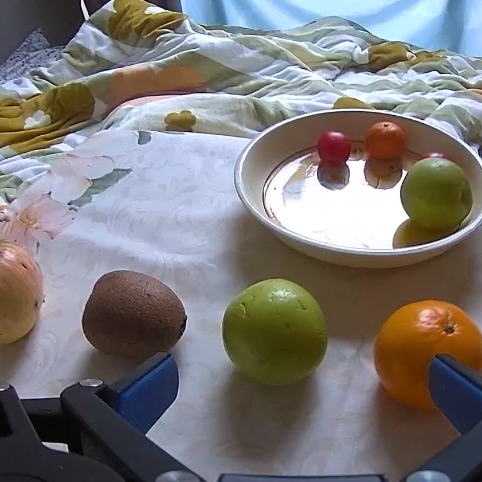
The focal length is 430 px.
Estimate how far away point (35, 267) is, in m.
0.24
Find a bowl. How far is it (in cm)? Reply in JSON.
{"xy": [334, 214], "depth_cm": 31.4}
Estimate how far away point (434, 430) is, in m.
0.20
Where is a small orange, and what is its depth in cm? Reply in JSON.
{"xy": [424, 330], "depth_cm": 19.3}
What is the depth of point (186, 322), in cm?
25.3
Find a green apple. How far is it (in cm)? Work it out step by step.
Location: (274, 328)
Edges: (255, 284), (294, 381)
Span in the image = √((294 − 255)² + (381 − 284)²) = 105 px
True span ≈ 5.2 cm
Distance = focal length × true span ÷ span in the image = 430 × 5.2 ÷ 105 = 21.3 cm
